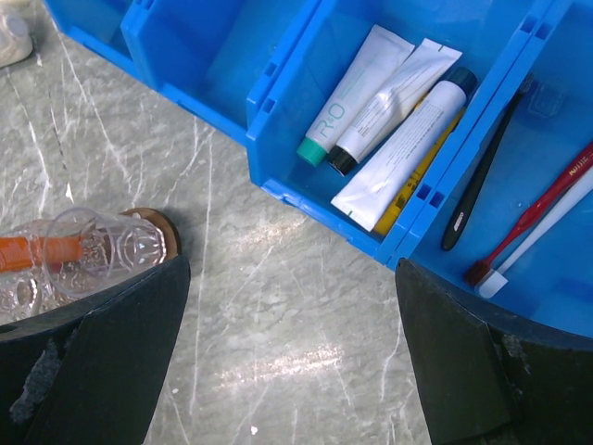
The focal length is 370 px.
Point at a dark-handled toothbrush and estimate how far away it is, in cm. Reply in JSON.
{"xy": [458, 222], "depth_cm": 35.0}
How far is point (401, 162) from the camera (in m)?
0.33
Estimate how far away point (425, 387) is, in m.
0.11
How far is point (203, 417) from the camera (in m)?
0.43
